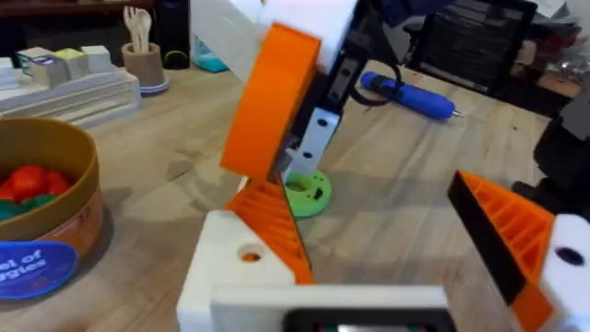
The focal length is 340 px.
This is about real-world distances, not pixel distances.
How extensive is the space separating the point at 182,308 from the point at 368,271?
261mm

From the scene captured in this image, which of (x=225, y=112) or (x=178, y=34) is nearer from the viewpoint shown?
(x=178, y=34)

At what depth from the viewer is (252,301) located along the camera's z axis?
122 mm

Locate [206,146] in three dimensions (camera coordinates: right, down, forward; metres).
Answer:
(-0.124, -0.033, 0.481)

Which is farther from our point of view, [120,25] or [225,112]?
[120,25]

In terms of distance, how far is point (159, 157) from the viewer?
44.4 centimetres

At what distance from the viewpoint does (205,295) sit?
5.26 inches

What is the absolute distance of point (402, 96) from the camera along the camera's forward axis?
0.700 meters

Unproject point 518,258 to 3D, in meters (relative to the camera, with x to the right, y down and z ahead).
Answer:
(0.080, 0.031, 0.118)

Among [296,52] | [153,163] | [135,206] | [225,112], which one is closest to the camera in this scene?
[296,52]

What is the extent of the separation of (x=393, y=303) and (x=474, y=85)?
1.849 metres

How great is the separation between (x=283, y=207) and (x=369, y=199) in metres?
0.287

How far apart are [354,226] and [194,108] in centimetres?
33.3

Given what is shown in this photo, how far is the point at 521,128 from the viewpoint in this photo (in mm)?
725

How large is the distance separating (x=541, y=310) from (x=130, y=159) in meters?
0.438

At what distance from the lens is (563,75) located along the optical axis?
61.65 inches

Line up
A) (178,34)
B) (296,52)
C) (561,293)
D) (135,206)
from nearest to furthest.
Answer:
(561,293), (296,52), (178,34), (135,206)

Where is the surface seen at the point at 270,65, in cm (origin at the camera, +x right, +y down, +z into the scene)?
(-0.8, -3.9, 12.5)

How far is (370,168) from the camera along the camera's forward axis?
508mm

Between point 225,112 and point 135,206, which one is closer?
point 135,206

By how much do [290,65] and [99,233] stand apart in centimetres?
27.2

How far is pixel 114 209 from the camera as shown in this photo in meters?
0.362

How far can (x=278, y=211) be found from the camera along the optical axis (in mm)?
180
